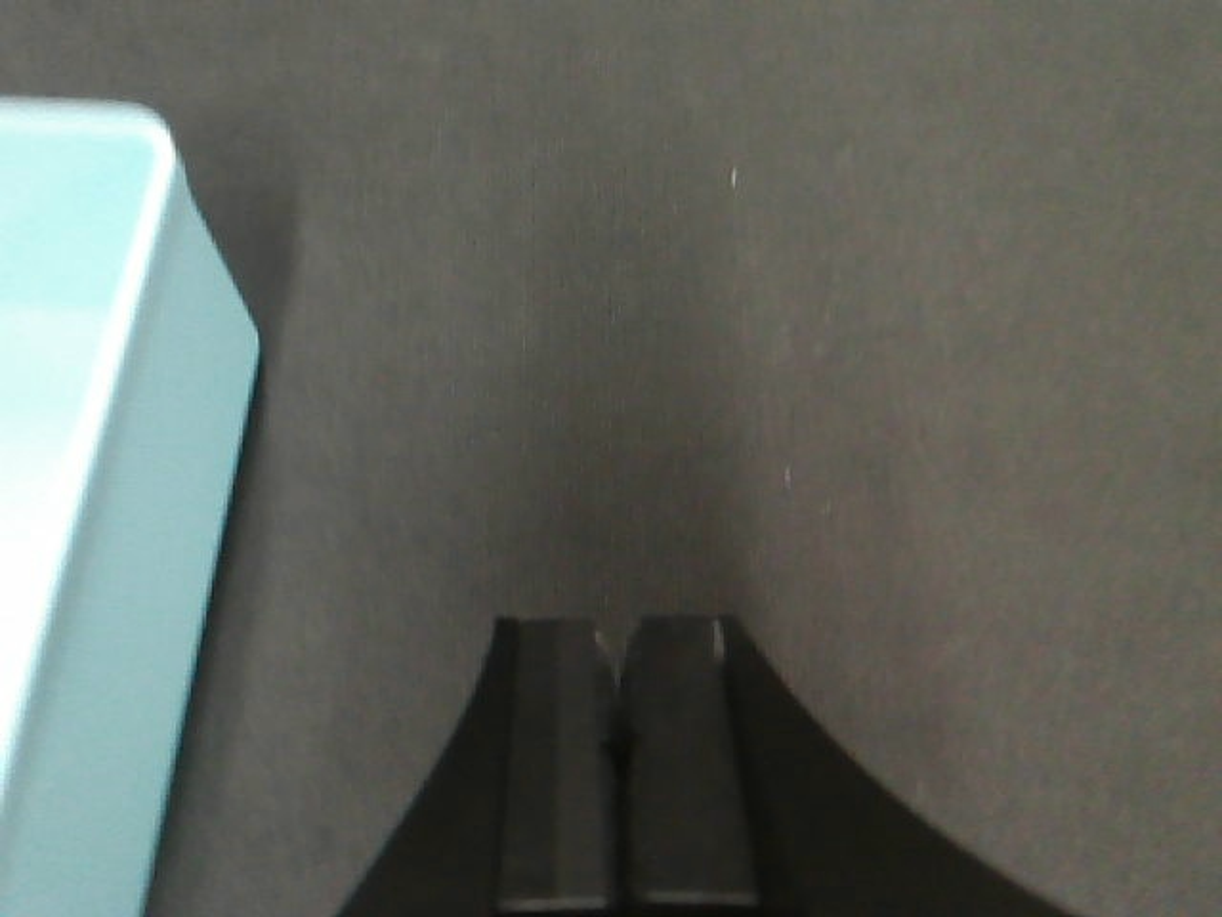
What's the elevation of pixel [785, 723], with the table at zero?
21.4 centimeters
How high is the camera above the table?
30.7 centimeters
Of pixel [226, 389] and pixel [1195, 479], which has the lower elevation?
pixel [1195, 479]
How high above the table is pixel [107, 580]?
7.7 centimeters
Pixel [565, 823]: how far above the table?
22.4 centimeters
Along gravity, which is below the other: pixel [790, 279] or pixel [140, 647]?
pixel [790, 279]
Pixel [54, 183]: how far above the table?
8.2 centimeters
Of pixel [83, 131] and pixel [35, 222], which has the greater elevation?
pixel [83, 131]
